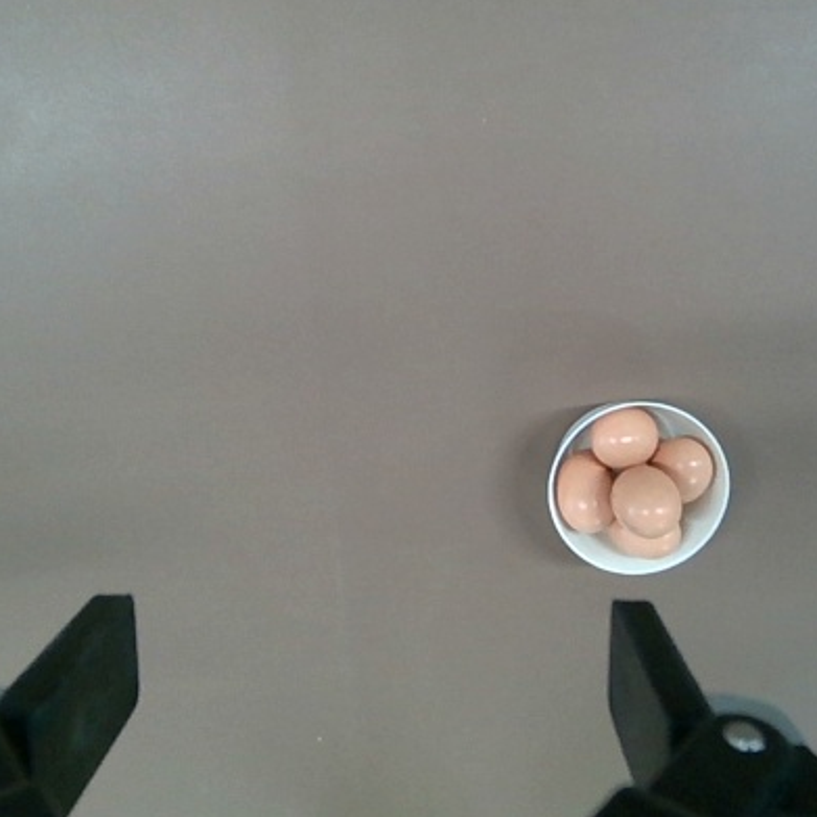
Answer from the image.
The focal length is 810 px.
**Swiping the brown egg at x=584, y=481 toward the gripper: left or right, from the camera's view?**
left

**Swinging the camera to the left, is the bowl at x=705, y=517 lost from view earlier or later than the middle of the current shot?**
earlier

